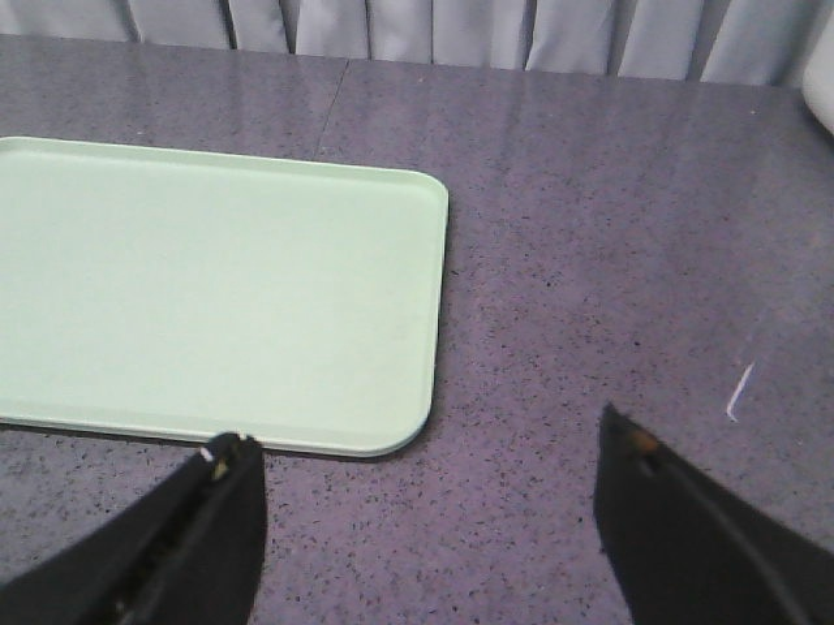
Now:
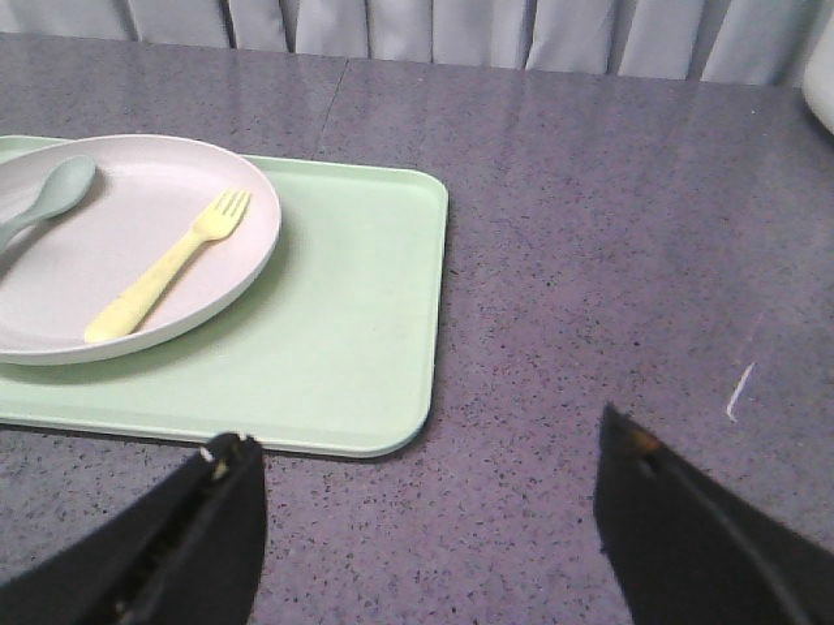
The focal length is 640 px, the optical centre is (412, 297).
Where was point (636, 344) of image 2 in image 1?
[636, 344]
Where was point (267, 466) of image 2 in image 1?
[269, 466]
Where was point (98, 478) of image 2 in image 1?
[100, 478]
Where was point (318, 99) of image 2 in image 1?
[318, 100]
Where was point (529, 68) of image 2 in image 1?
[529, 69]
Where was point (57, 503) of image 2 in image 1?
[60, 502]
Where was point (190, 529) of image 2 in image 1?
on the gripper
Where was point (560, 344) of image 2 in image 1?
[561, 344]
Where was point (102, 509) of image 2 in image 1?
[104, 509]
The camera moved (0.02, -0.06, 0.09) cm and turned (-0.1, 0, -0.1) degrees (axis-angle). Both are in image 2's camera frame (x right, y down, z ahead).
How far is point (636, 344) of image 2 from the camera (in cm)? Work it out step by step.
Match in image 1: (636, 344)
Lens distortion: small
Corrected for the turn = (636, 344) rotated by (0.1, 0, 0.1) degrees = (636, 343)
Shift in y = 343 - 344 = -1 px, too small to triangulate
Depth ≈ 39.0 cm
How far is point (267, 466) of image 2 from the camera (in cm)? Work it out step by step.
Match in image 1: (269, 466)
Lens distortion: small
Corrected for the turn = (269, 466) rotated by (0.1, 0, 0.1) degrees = (269, 465)
Shift in x = 269 - 267 = 2 px, too small to triangulate
Depth ≈ 31.7 cm
